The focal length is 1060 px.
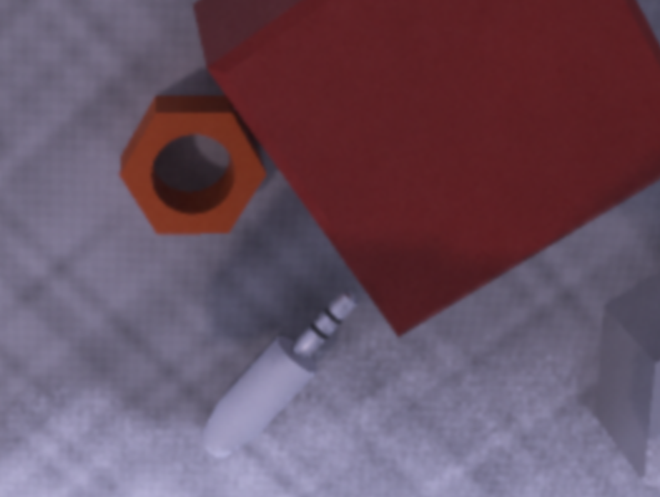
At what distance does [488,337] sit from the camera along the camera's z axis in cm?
19.0

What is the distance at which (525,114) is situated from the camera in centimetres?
12.8

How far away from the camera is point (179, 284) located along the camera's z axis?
0.176 meters

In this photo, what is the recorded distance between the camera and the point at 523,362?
0.632 ft

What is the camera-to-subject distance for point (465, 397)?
19.4cm

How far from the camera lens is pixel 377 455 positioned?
0.196 meters

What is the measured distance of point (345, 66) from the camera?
12.2cm
